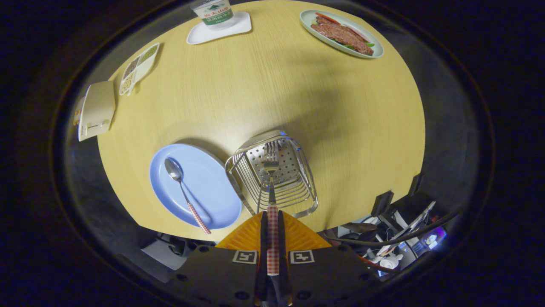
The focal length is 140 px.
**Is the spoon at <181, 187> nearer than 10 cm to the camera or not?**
No

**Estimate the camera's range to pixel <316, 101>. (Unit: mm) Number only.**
210

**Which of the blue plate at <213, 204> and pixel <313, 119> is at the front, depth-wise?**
pixel <313, 119>

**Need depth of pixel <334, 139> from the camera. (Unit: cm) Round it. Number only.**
23

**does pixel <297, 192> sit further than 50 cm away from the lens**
No

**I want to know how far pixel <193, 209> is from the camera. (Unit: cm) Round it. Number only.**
24

